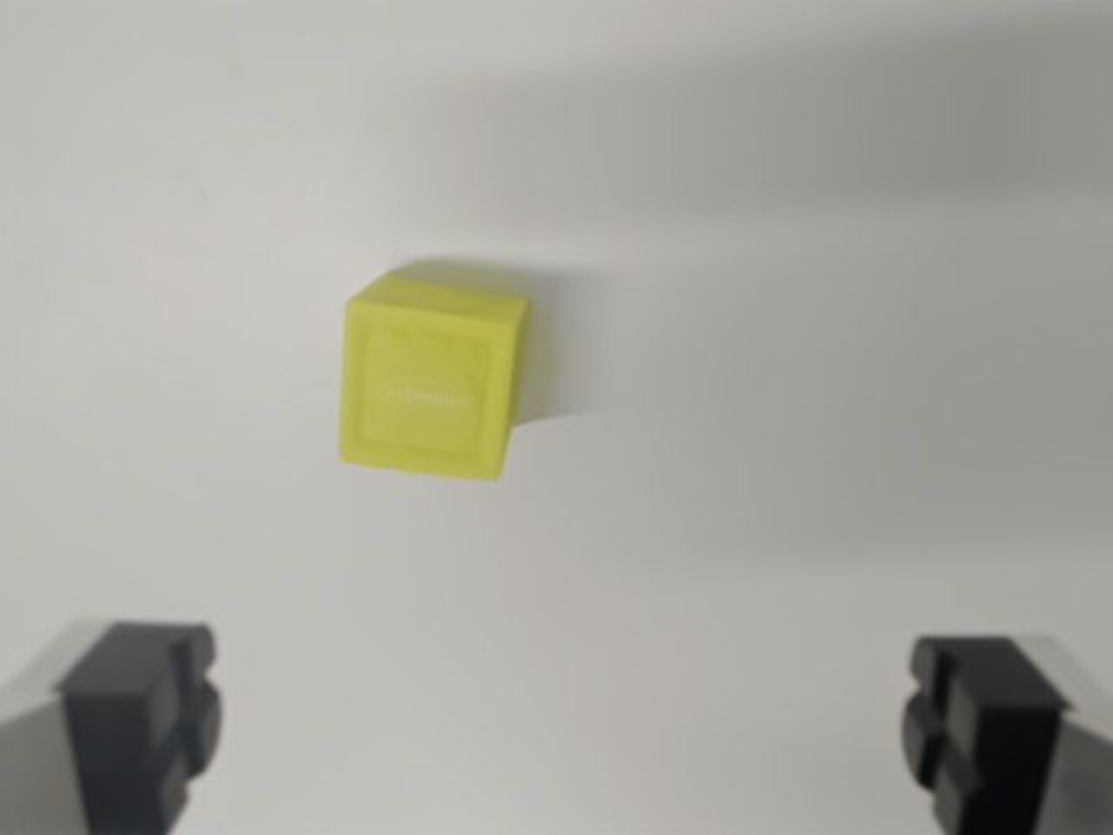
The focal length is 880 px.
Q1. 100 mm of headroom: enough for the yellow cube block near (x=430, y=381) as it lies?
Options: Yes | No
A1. Yes

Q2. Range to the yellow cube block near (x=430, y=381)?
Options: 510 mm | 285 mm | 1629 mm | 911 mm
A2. 285 mm

